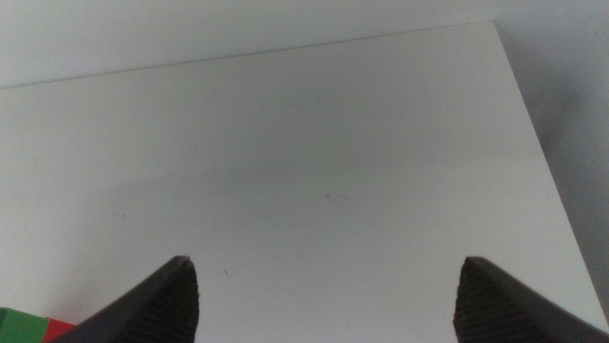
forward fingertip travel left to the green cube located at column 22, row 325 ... 18.4 cm
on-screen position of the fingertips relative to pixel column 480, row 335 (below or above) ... above
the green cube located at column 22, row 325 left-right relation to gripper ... left
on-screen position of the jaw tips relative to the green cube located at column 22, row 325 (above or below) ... above
